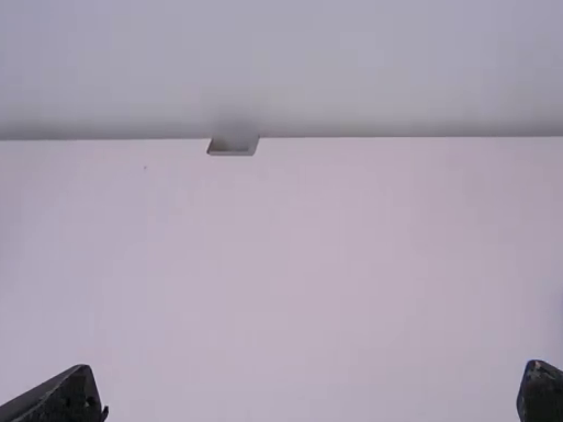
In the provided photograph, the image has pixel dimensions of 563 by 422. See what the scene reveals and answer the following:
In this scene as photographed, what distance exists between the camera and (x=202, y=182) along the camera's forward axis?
1.730ft

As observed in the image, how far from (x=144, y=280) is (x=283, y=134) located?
0.838 ft

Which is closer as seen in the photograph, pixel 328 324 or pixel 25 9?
pixel 328 324

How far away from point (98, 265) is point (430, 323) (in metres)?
0.35

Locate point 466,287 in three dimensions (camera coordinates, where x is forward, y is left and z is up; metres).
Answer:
(0.374, -0.167, -0.069)

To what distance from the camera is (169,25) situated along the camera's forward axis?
19.06 inches

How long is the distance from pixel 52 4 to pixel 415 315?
0.50 meters

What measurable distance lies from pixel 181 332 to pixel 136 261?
0.11 m

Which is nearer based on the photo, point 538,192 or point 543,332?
point 543,332

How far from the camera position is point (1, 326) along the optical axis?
1.503 ft

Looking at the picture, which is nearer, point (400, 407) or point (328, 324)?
point (400, 407)

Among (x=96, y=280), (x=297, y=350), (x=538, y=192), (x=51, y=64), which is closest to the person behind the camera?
(x=297, y=350)

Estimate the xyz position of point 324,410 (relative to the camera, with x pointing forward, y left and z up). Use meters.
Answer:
(0.338, -0.035, -0.161)

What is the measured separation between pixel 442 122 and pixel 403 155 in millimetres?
69

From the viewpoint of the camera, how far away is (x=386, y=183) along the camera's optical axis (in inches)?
18.38

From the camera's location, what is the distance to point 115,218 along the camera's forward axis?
20.45 inches

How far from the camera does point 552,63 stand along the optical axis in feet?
1.38

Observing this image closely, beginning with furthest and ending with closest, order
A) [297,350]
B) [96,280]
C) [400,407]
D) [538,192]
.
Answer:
[96,280] > [538,192] > [297,350] > [400,407]

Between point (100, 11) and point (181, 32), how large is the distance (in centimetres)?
9.0

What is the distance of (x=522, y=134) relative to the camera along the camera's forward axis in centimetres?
49.1

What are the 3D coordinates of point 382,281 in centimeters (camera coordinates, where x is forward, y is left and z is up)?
(39.6, -9.5, -6.6)

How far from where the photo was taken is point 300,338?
379mm

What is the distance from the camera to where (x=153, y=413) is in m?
0.37
